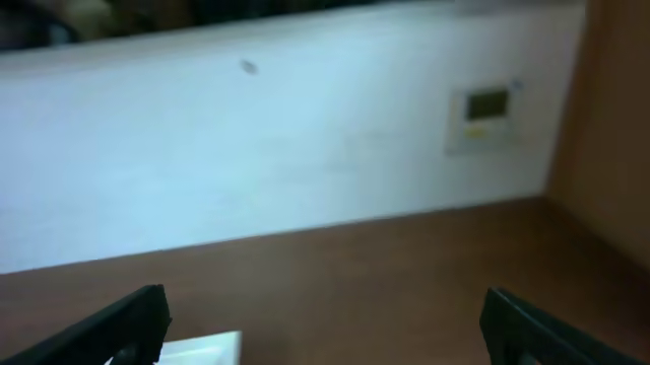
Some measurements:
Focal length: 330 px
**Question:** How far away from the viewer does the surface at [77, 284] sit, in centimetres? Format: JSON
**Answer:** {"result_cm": 60.4}

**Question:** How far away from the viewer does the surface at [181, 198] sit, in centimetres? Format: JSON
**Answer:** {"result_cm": 62.6}

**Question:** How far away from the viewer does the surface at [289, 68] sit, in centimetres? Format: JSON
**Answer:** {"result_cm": 54.3}

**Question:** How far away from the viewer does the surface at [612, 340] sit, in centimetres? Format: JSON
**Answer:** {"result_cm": 41.8}

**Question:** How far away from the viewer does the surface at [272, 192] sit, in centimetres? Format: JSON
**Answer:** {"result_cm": 64.3}

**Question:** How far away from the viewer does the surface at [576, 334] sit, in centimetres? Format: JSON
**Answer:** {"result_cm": 6.5}

